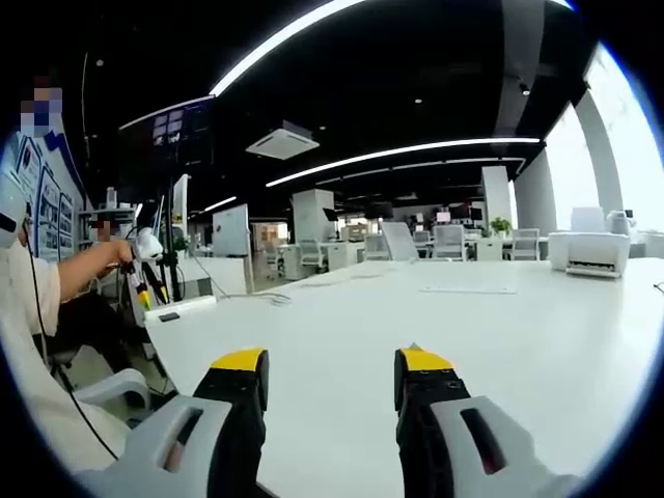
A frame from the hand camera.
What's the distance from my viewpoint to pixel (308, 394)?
Its depth is about 7.6 in.
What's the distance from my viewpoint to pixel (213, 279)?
Its depth is about 71.5 in.
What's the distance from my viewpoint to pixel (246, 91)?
Its depth is about 78.0 in.
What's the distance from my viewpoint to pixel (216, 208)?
Its depth is about 179.5 in.
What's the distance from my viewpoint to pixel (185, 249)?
Its depth is about 103.7 in.
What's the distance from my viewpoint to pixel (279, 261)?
Its depth is about 190.7 in.
